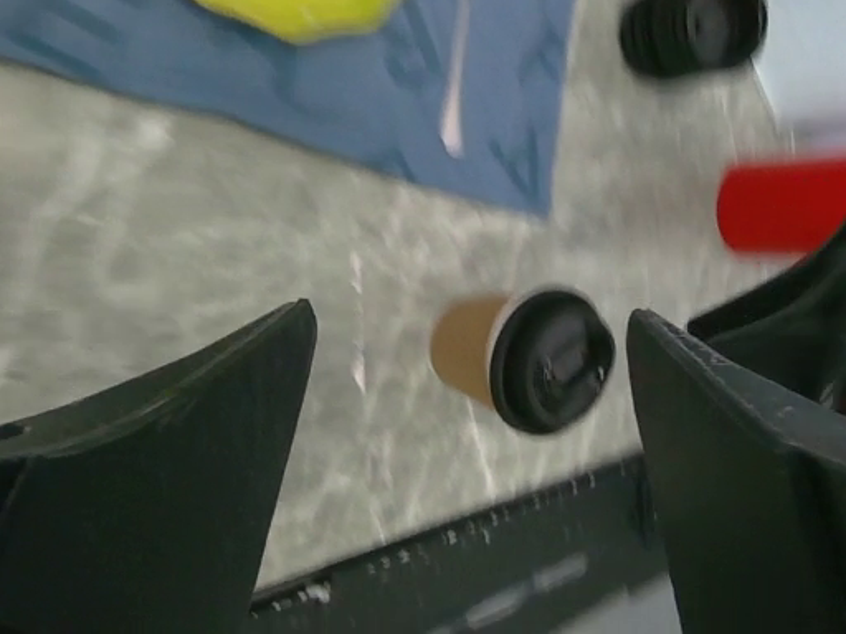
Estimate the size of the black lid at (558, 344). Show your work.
Actual size ≈ 8.4 cm
Opposite edges: (517, 428), (583, 297)
Apparent size = √((583 - 517)² + (428 - 297)²) = 147 px
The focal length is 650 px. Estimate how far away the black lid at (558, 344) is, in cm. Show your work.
Distance from the camera = focal length × actual size / apparent size = 650 × 8.4 / 147 = 37.1 cm
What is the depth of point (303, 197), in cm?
38.6
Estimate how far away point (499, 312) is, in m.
0.372
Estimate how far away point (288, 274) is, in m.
0.381
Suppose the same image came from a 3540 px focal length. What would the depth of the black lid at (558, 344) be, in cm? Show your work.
Distance from the camera = focal length × actual size / apparent size = 3540 × 8.4 / 147 = 202.3 cm
